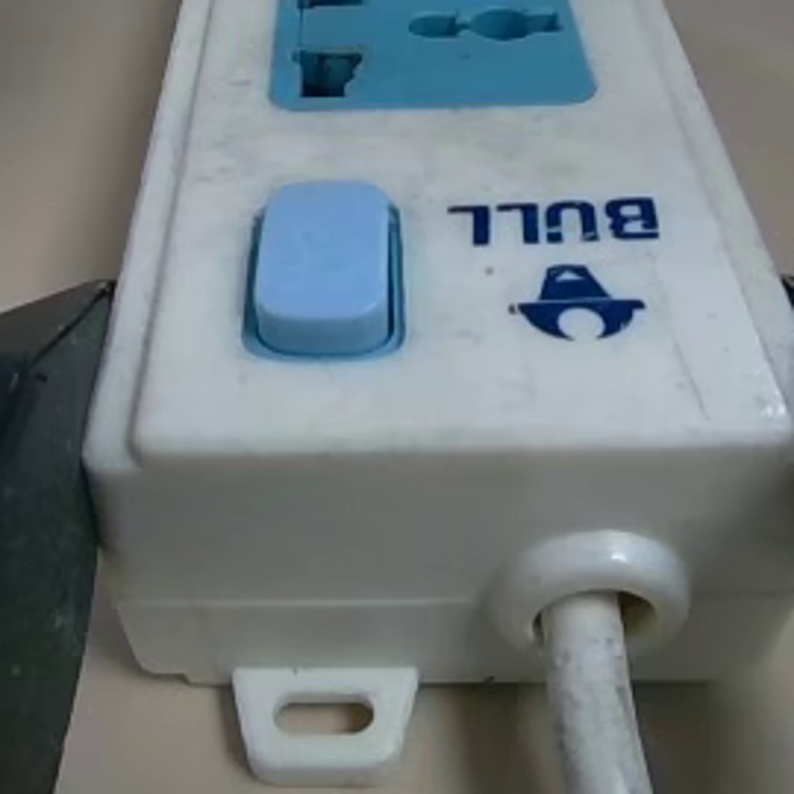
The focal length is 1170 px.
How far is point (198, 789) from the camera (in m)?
0.098
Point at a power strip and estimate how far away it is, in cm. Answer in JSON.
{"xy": [457, 366], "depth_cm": 9.0}
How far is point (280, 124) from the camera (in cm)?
11.7
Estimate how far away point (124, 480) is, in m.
0.087
